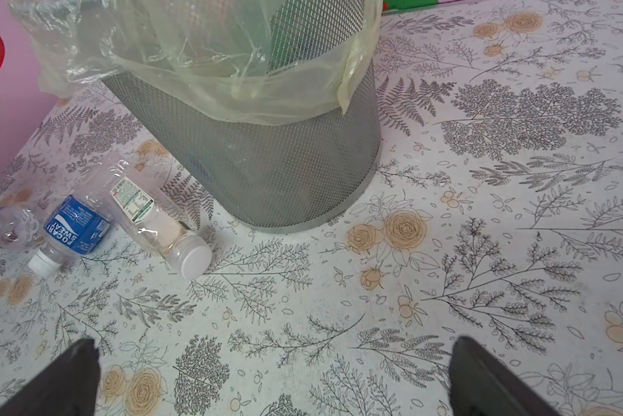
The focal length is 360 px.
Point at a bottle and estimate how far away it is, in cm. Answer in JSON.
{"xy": [7, 228], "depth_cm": 49.7}
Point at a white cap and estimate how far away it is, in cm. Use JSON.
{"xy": [189, 260], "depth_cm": 36.4}
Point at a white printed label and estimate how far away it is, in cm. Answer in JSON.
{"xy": [135, 201], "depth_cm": 41.5}
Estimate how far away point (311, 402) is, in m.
0.290
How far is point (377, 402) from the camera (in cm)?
27.5
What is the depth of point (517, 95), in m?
0.390
